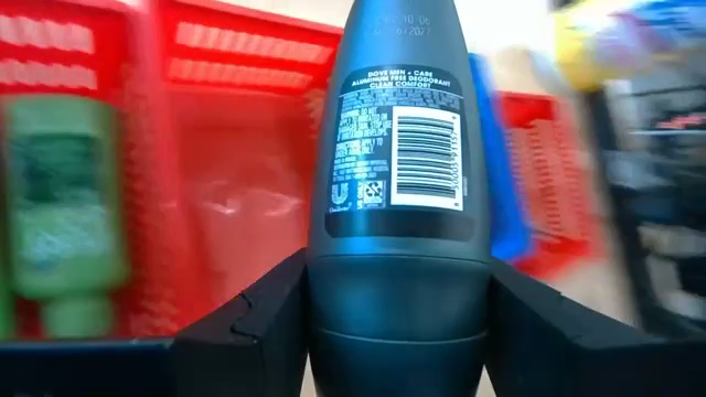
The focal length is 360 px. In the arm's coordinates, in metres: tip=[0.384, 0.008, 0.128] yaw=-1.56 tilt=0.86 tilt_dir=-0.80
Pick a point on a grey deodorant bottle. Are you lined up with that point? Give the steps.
Grey deodorant bottle: pixel (397, 199)
Where the gripper would land if lowered straight down: (220, 270)
Gap right in the picture: about -0.023 m (measured parallel to the ground, though from here the point appears right of the landing spot)
Gap up in the picture: about 0.013 m
Picture right, in the arm's axes = (cos(yaw), sin(yaw)) = (cos(-1.56), sin(-1.56)) = (0.011, -1.000)
Picture up, in the arm's axes = (-sin(yaw), cos(yaw)) = (1.000, 0.011)
Move = gap right * picture right + gap up * picture up = -0.023 * (0.011, -1.000) + 0.013 * (1.000, 0.011) = (0.013, 0.023) m
Target = tip + move = (0.384, 0.008) + (0.013, 0.023) = (0.397, 0.031) m
Distance to move = sqrt(0.013^2 + 0.023^2) = 0.026 m
Lined up (within 0.02 m)? 0.026 >= 0.02, so no
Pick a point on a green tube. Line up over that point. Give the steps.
Green tube: pixel (61, 210)
Where the gripper would land if lowered straight down: (220, 270)
Gap right in the picture: about -0.082 m
Gap up in the picture: about 0.025 m
Picture right, in the arm's axes = (cos(yaw), sin(yaw)) = (cos(-1.56), sin(-1.56)) = (0.011, -1.000)
Picture up, in the arm's axes = (-sin(yaw), cos(yaw)) = (1.000, 0.011)
Move = gap right * picture right + gap up * picture up = -0.082 * (0.011, -1.000) + 0.025 * (1.000, 0.011) = (0.024, 0.082) m
Target = tip + move = (0.384, 0.008) + (0.024, 0.082) = (0.408, 0.090) m
Distance to move = sqrt(0.024^2 + 0.082^2) = 0.085 m
Lined up before the move (within 0.02 m)? 0.085 >= 0.02, so no
